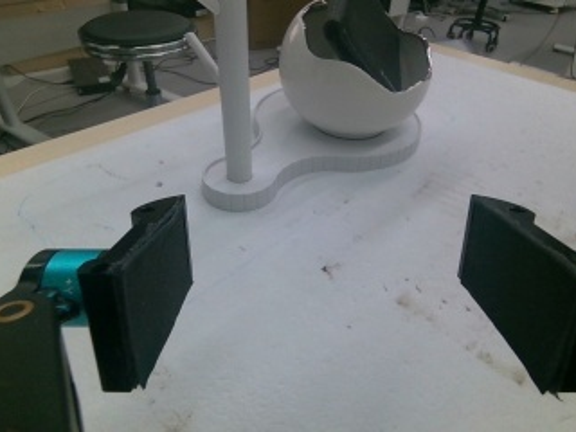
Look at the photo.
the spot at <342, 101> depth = 31.1 cm
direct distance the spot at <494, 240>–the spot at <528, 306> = 1.8 cm
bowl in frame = YES
